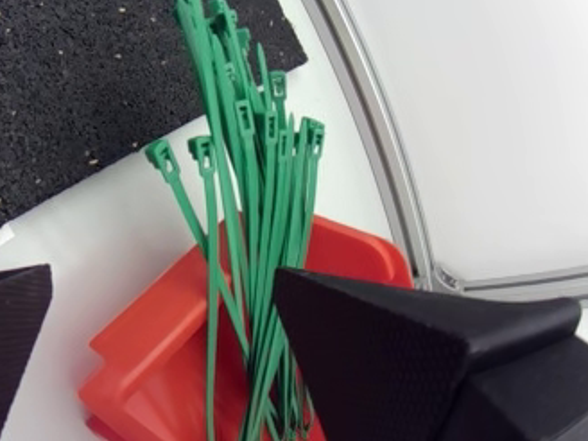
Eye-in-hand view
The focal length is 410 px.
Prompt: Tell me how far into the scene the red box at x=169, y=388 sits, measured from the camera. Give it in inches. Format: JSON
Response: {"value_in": 8.9}

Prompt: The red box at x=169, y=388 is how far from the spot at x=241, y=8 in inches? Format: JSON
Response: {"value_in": 11.3}

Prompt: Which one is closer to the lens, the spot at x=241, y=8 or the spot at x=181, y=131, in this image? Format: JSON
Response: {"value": "spot at x=181, y=131"}

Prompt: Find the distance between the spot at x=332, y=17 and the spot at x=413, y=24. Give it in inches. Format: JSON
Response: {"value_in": 3.9}

